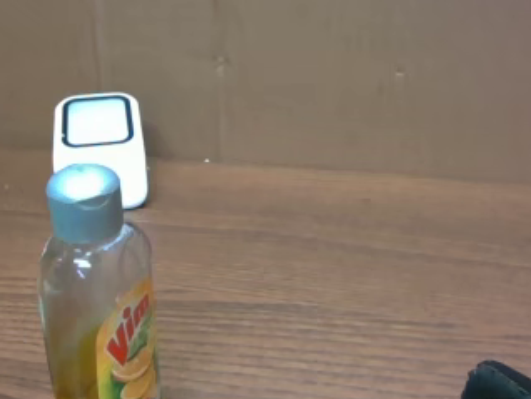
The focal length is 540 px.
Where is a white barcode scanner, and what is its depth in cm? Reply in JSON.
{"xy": [97, 117], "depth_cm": 57.1}
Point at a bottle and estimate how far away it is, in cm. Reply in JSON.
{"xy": [97, 297], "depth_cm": 23.6}
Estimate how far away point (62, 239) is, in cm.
23.3
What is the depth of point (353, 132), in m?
0.60
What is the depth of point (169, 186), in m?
0.60
